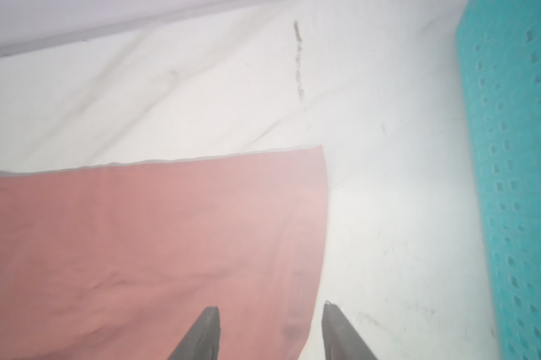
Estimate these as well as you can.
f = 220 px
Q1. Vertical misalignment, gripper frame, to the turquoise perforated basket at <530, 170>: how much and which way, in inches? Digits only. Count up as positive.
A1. +1.8

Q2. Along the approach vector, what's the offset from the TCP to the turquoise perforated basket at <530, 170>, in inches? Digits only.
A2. 1.7

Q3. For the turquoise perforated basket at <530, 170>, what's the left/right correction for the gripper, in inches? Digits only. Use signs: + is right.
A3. +5.4

